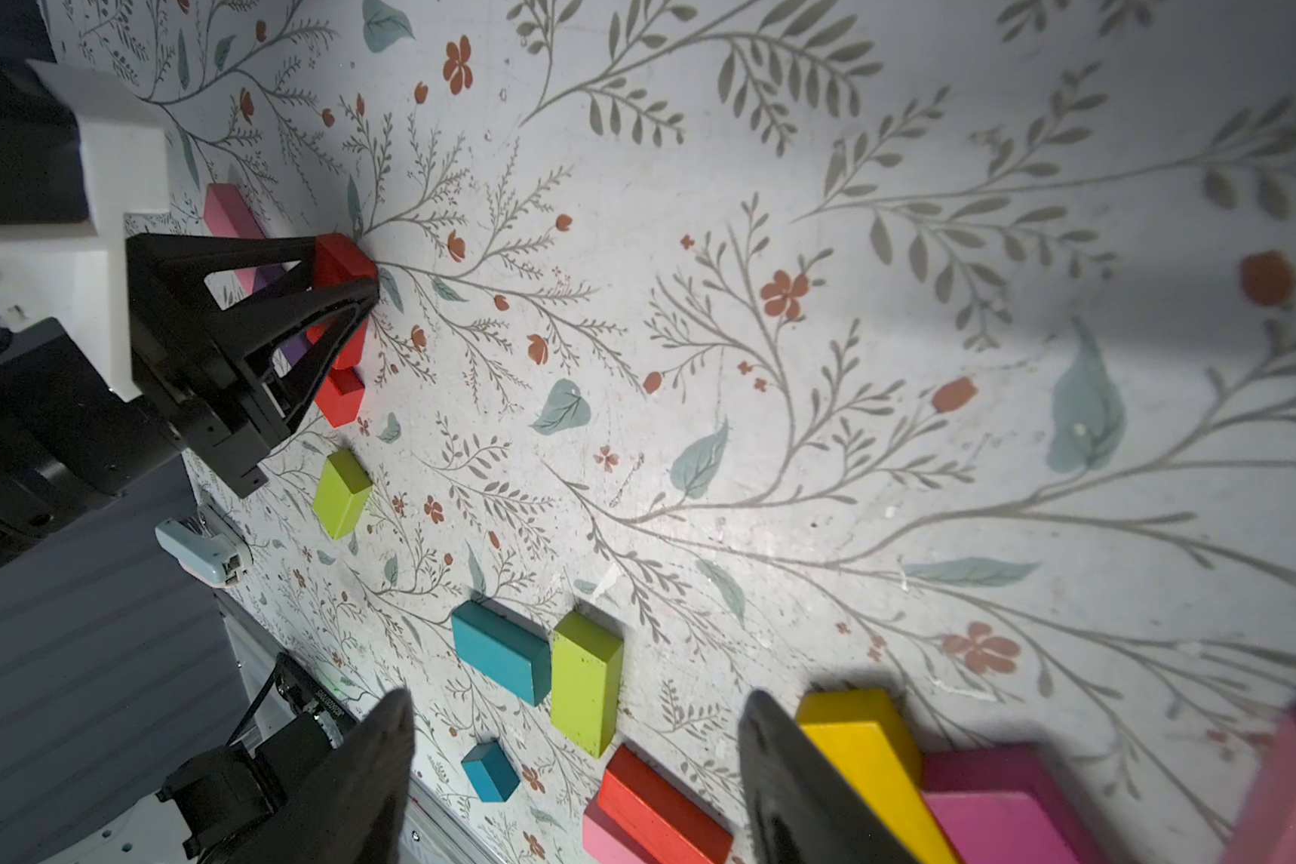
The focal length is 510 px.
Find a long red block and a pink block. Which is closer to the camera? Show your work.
Long red block: at (640, 800), depth: about 23.3 cm
Pink block: at (1018, 835), depth: about 13.5 cm
Comparison: 13.5 < 23.3
Closer: pink block
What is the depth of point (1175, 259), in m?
0.100
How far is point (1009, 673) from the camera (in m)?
0.138
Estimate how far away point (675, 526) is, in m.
0.191
